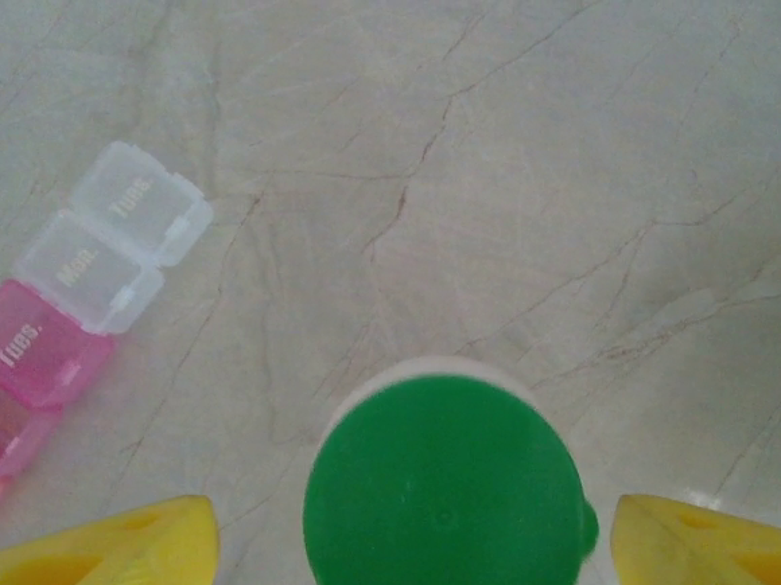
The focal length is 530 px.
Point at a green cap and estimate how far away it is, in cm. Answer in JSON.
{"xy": [445, 511], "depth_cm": 7.2}
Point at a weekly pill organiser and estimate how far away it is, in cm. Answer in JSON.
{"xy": [81, 289], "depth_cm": 17.0}
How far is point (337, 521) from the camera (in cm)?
7.2
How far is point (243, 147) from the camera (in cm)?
20.0
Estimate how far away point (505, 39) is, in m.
0.200
